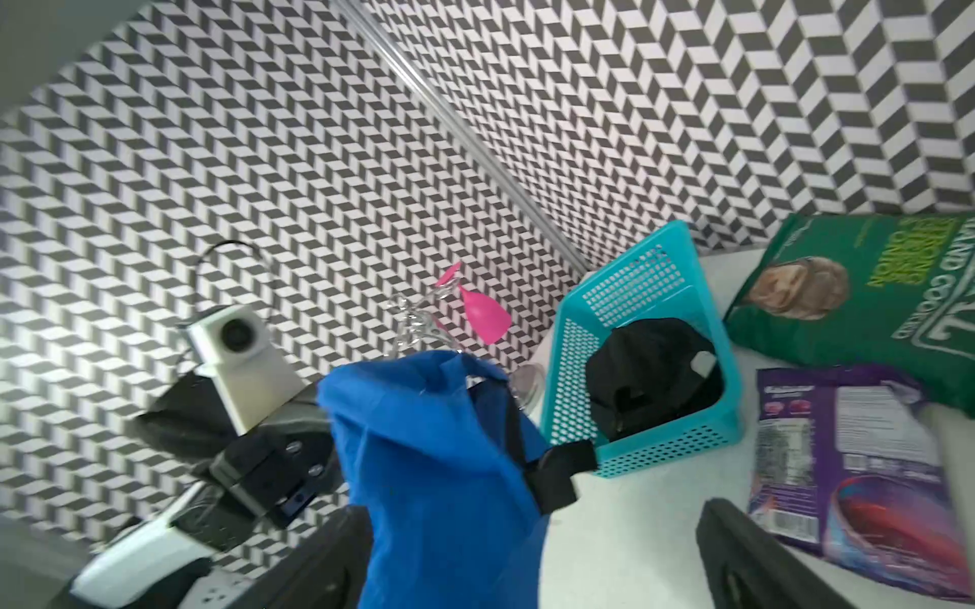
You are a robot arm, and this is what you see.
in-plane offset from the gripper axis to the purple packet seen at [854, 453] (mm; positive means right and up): (276, -125)
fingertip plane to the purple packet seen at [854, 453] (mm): 137
